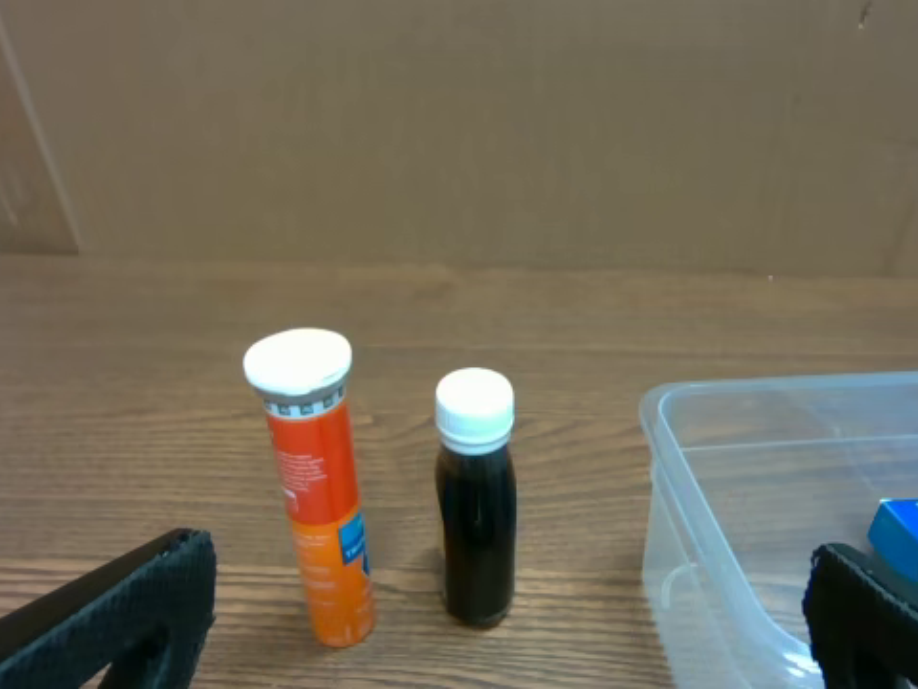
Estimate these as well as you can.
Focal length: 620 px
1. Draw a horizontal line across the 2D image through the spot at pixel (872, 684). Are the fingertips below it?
No
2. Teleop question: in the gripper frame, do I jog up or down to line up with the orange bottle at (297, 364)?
down
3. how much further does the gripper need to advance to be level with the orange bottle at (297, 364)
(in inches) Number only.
4.1
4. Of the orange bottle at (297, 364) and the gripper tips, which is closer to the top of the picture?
The orange bottle at (297, 364)
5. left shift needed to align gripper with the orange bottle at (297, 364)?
Yes
